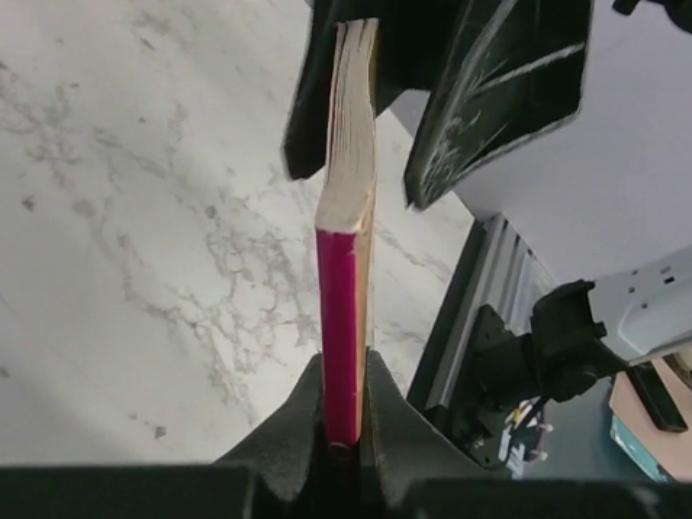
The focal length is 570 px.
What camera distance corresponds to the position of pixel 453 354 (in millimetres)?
572

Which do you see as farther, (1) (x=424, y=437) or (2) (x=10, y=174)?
(2) (x=10, y=174)

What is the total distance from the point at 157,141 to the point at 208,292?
0.121m

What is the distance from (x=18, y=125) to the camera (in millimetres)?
352

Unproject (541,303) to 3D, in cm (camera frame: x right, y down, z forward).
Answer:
(18.4, 4.2, 52.9)

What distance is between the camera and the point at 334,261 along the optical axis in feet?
0.248

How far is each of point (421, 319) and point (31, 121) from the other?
1.212 ft

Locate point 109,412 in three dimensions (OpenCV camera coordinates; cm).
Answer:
(-13.1, 8.5, 31.2)

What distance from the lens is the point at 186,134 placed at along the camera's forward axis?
449mm

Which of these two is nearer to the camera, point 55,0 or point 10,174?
point 10,174

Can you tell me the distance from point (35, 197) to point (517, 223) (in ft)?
2.122

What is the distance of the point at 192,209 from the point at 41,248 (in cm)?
11.6

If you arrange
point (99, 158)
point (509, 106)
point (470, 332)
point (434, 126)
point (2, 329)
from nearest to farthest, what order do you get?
point (434, 126) → point (509, 106) → point (2, 329) → point (99, 158) → point (470, 332)

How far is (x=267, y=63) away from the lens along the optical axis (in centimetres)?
57.2

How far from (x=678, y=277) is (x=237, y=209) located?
348 millimetres

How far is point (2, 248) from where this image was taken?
1.022 ft

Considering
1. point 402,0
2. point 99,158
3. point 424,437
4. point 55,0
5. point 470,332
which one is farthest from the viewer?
point 470,332

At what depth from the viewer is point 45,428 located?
0.286 metres

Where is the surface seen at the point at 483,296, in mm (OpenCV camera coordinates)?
(164, 44, 674)

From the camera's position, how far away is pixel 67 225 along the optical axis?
1.131ft

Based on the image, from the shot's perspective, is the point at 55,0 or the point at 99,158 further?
the point at 55,0

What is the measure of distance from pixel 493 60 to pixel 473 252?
584mm

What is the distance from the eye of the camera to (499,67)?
0.172 m
